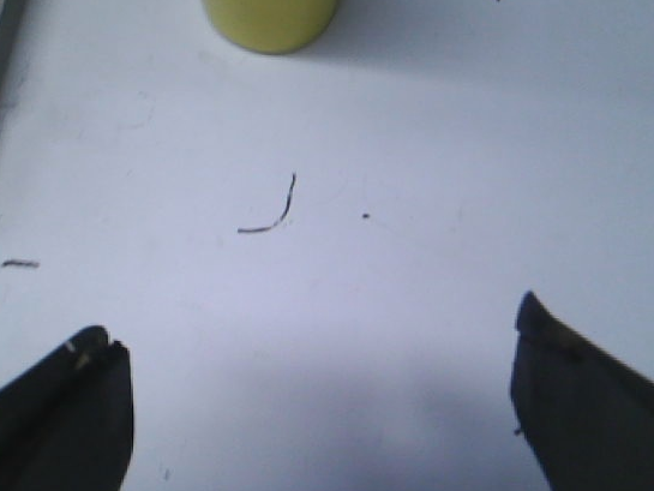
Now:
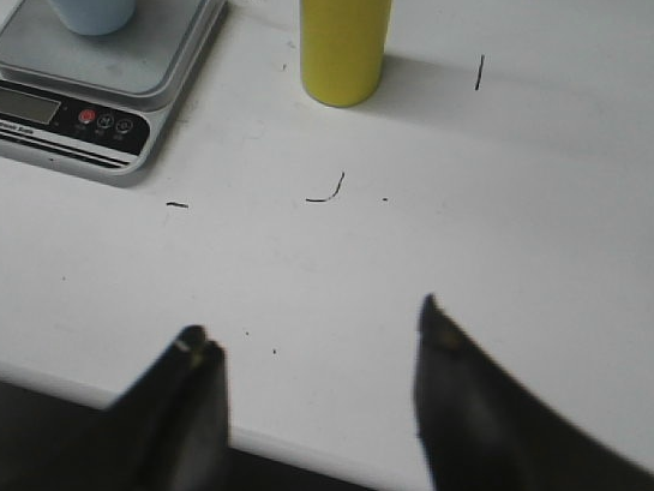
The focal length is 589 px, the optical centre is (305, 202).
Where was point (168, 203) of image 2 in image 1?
[5, 263]
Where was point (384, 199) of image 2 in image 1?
[365, 216]
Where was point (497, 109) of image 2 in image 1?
[532, 32]
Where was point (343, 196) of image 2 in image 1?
[298, 217]
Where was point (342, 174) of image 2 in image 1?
[292, 178]
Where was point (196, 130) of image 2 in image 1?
[34, 120]
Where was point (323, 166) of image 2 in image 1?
[259, 166]
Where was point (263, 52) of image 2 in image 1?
out of view
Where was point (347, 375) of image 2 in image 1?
out of view
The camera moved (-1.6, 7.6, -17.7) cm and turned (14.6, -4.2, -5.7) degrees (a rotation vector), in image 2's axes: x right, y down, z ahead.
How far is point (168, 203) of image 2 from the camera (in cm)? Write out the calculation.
In image 1: (5, 263)
Lens distortion: small
With the camera's turn undone = (5, 263) rotated by (-14.6, 4.2, 5.7) degrees = (31, 388)
Disparity in y = 388 − 203 = 185 px
Pixels from centre = 388 − 202 = 186 px
Depth = (focal length × move down − pixels from centre × move ahead) / disparity = (589 × 7.6 − 186 × (-17.7)) / 185 = (4476.4 − (-3292.2)) / 185 = 7768.6 / 185 = 42.0 cm
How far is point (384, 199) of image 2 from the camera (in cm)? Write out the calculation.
In image 1: (365, 216)
Lens distortion: small
With the camera's turn undone = (365, 216) rotated by (-14.6, 4.2, 5.7) degrees = (403, 380)
Disparity in y = 380 − 199 = 181 px
Pixels from centre = 380 − 202 = 178 px
Depth = (focal length × move down − pixels from centre × move ahead) / disparity = (589 × 7.6 − 178 × (-17.7)) / 181 = (4476.4 − (-3150.6)) / 181 = 7627 / 181 = 42.1 cm
